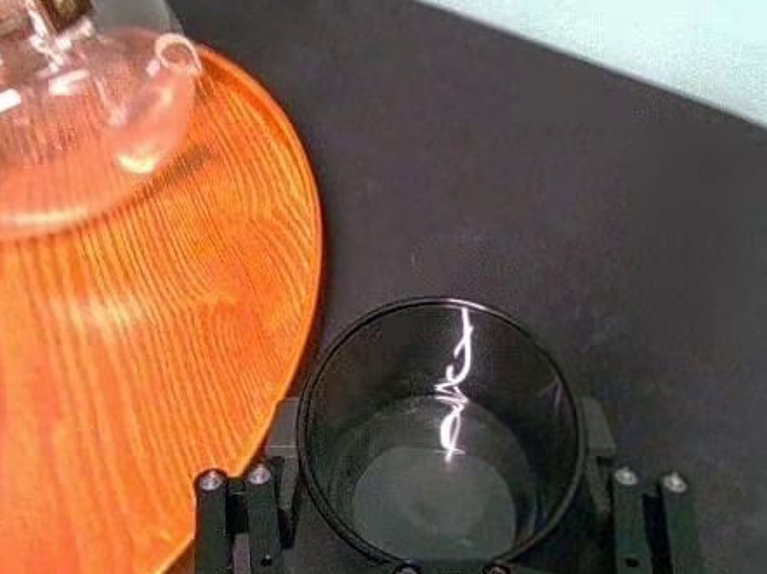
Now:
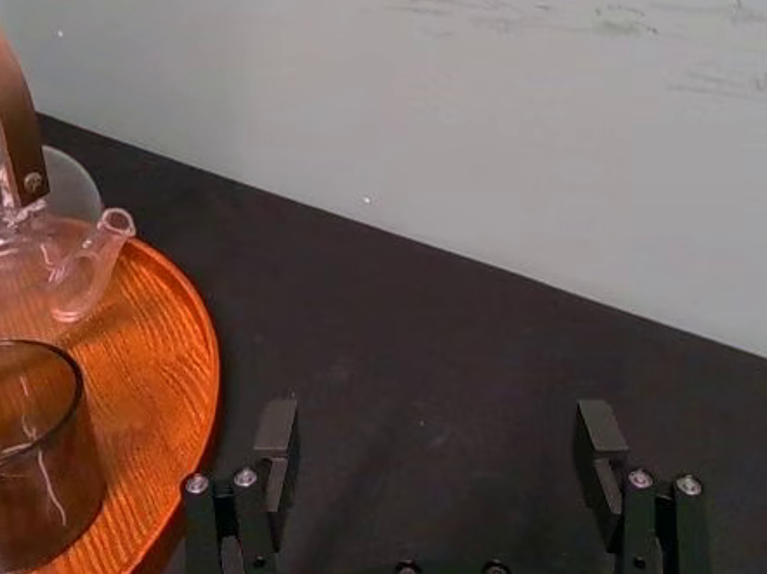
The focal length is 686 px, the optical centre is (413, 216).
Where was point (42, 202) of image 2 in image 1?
[86, 22]
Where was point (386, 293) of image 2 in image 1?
[530, 129]
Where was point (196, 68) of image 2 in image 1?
out of view
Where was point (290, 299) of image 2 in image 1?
[410, 134]
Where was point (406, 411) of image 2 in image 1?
[554, 295]
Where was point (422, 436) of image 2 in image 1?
[573, 330]
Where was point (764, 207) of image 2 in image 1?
out of view
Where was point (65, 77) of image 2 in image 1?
out of view
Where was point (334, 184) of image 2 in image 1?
out of view
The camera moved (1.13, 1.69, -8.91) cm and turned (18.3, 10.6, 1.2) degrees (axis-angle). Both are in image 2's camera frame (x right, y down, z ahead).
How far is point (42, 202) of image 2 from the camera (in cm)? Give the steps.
In image 1: (86, 22)
Lens distortion: small
Without the rotation = (86, 22) rotated by (-18.3, -10.6, -1.2) degrees = (-73, 246)
Shift in x = -73 − 42 = -115 px
Pixels from centre = -73 − 413 = -486 px
Depth = (focal length × move right − pixels from centre × move ahead) ÷ shift = (686 × 1.13 − (-486) × (-8.91)) ÷ (-115) = (775.18 − 4330.26) ÷ (-115) = -3555.08 ÷ (-115) = 30.9 cm
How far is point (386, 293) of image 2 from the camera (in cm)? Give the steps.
In image 1: (530, 129)
Lens distortion: small
Without the rotation = (530, 129) rotated by (-18.3, -10.6, -1.2) degrees = (402, 349)
Shift in y = 349 − 293 = 56 px
Pixels from centre = 349 − 216 = 133 px
Depth = (focal length × move down − pixels from centre × move ahead) ÷ shift = (686 × 1.69 − 133 × (-8.91)) ÷ 56 = (1159.34 − (-1185.03)) ÷ 56 = 2344.37 ÷ 56 = 41.9 cm
